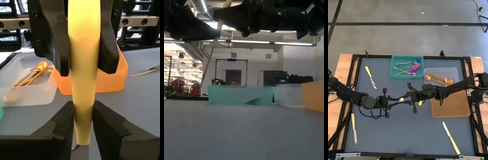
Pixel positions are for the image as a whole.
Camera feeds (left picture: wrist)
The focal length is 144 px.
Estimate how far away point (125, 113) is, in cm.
30.5
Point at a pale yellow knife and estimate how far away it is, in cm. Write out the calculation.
Position in the image: (82, 66)
Opposite edges: (70, 72), (97, 72)
Size in the image = 97 - 70 = 27 px
True size ≈ 1.5 cm
Depth = focal length · true size / size in the image = 144 · 1.5 / 27 = 8.0 cm
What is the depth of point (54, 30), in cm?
9.2
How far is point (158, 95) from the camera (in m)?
0.33
